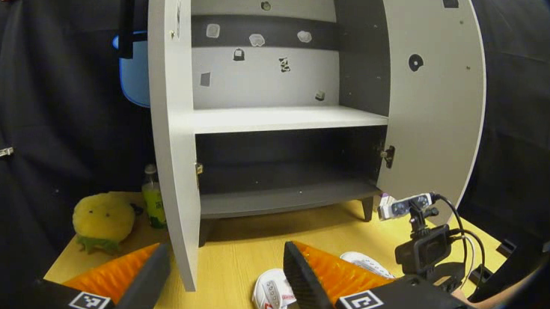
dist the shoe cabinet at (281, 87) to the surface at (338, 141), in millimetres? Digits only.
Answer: 278
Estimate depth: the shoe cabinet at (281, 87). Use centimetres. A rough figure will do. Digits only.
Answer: 71
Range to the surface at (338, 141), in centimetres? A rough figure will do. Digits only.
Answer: 79
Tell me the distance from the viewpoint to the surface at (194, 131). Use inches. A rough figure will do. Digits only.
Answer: 16
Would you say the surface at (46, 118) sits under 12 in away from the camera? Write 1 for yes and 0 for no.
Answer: 0
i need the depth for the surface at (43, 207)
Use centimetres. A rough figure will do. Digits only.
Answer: 58
